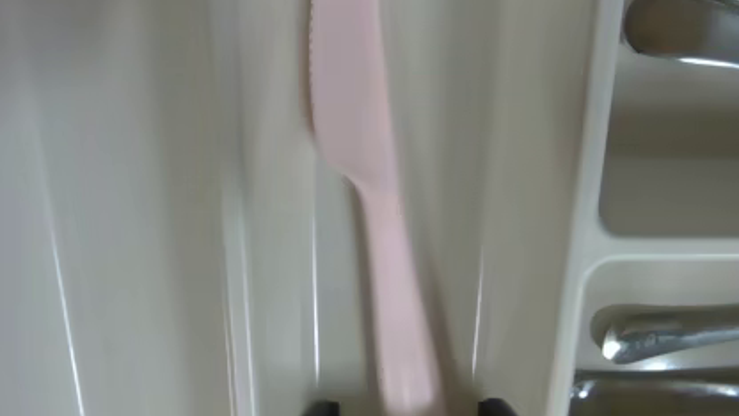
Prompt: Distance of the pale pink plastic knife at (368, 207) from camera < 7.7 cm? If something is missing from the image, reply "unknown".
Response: No

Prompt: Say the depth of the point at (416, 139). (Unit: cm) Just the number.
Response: 18

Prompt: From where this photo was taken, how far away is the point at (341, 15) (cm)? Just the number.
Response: 17

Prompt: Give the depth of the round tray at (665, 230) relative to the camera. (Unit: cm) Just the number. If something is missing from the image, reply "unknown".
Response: unknown

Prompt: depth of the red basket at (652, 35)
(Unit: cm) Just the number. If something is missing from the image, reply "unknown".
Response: unknown

